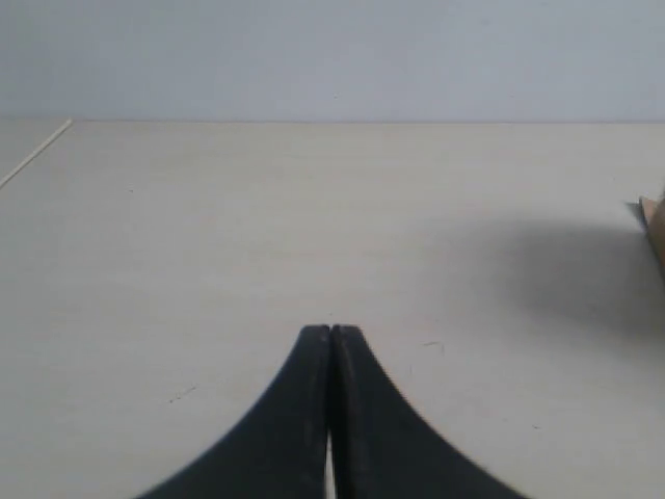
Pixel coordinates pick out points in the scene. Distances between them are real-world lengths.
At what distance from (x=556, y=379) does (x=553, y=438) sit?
1.70 inches

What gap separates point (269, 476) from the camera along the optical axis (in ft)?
0.204

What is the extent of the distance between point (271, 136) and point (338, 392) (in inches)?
21.98

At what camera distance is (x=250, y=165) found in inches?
22.33

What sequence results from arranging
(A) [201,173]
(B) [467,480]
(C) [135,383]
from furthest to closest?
(A) [201,173]
(C) [135,383]
(B) [467,480]

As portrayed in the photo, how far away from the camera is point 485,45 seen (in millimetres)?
599

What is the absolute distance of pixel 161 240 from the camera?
0.450m

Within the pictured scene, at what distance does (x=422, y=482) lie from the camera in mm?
62

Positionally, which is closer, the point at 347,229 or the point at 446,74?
the point at 347,229

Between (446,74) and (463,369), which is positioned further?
(446,74)

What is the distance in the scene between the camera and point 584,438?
289 millimetres

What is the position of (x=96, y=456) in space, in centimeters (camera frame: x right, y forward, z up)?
(-12.9, 28.4, -12.7)

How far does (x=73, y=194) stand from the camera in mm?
518

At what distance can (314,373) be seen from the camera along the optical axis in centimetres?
9.2

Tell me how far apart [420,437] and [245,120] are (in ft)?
2.073

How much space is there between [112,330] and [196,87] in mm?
376

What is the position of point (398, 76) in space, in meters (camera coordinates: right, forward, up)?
(0.083, 0.627, 0.183)

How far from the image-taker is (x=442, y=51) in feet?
1.986

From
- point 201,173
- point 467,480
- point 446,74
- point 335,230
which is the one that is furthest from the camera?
point 446,74

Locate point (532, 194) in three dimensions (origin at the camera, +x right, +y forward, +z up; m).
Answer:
(0.199, 0.506, 0.031)

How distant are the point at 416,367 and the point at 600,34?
473mm

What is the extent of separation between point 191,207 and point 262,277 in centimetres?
13.2
